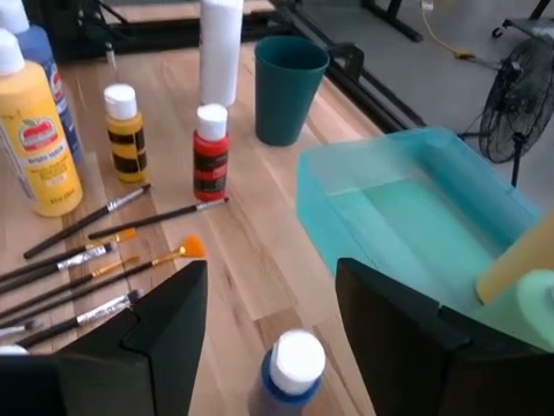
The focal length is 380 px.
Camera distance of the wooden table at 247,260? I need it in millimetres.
About 346 millimetres
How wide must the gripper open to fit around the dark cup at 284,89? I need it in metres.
About 0.067 metres
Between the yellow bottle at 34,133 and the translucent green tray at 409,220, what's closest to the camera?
The yellow bottle
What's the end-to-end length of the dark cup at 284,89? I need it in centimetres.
About 12.2 centimetres
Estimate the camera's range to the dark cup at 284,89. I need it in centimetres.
About 39.5 centimetres
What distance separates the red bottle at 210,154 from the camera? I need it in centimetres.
About 34.3 centimetres
